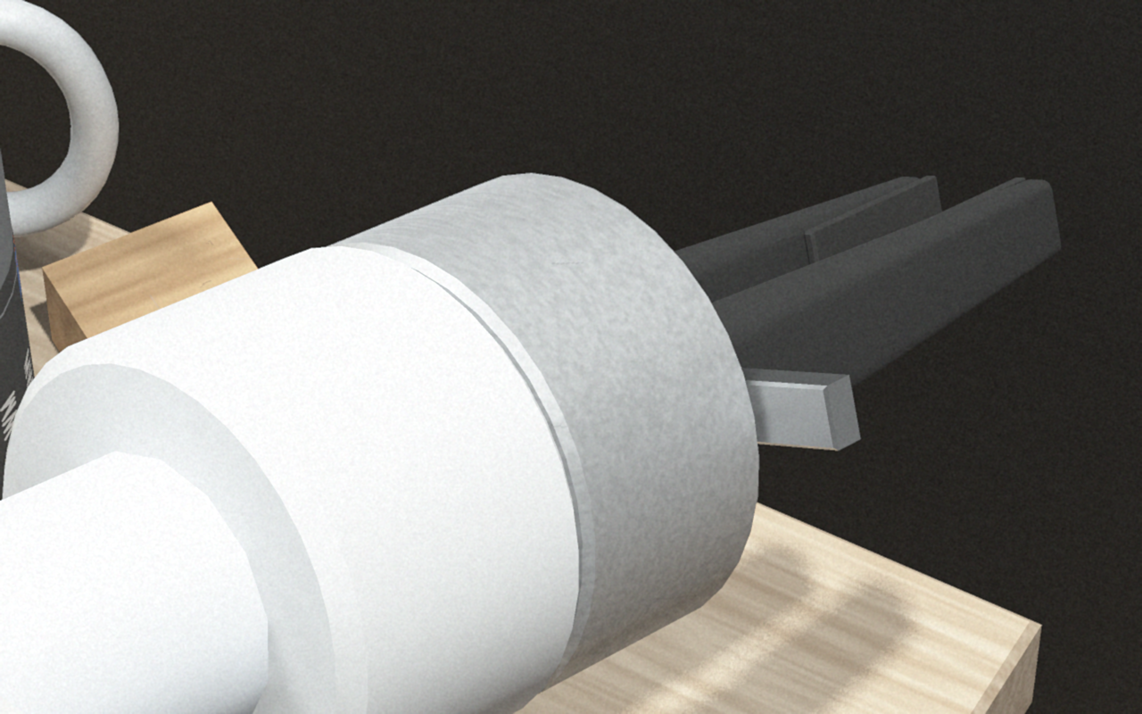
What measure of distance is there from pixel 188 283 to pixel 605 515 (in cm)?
31.9

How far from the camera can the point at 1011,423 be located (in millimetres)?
1377

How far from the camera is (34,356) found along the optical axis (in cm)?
91.1

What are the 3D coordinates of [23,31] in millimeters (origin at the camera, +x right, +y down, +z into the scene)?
(-113, -67, 861)

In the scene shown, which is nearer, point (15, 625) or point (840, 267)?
point (15, 625)

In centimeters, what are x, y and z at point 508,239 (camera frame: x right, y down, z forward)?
(-0.9, -1.7, 60.2)

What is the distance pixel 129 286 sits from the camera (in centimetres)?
89.4

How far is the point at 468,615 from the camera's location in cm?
57.1

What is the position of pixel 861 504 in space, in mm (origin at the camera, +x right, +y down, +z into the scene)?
(100, 51, 1448)

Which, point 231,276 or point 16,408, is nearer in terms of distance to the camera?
point 16,408

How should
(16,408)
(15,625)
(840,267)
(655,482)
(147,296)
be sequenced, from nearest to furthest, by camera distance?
(15,625)
(655,482)
(840,267)
(16,408)
(147,296)

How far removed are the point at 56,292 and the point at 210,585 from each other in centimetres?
34.4

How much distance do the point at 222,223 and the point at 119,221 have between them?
2.189ft

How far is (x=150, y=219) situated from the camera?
5.101 feet

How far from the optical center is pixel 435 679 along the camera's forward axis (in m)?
0.570

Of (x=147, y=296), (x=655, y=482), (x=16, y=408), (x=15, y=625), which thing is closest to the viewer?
(x=15, y=625)

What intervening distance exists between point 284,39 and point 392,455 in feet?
2.918

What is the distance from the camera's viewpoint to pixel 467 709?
58.2cm

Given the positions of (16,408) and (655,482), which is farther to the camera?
(16,408)

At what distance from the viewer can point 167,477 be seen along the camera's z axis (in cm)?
56.7

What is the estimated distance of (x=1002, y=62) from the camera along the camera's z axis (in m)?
1.266

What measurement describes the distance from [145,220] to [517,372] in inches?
38.86

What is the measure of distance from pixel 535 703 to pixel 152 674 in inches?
11.89
